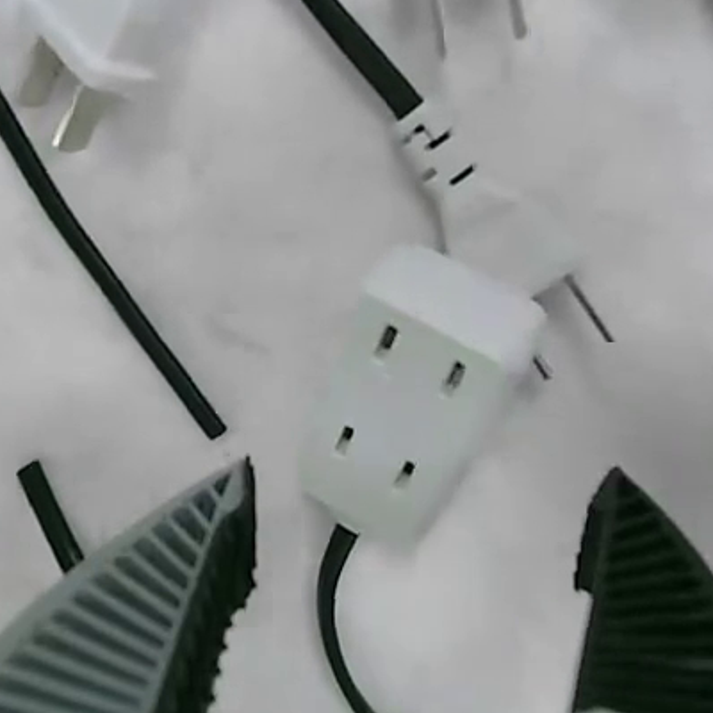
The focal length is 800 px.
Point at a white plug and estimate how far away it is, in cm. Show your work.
Pixel: (97, 4)
Opposite edges: (28, 16), (158, 38)
Size in pixels = √((158 - 28)² + (38 - 16)²) = 132 px
Physical size ≈ 2.1 cm
Depth = focal length × physical size / size in pixels = 800 × 2.1 / 132 = 12.7 cm
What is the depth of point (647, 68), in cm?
14.0
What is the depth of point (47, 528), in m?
0.171
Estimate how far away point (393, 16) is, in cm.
14.1
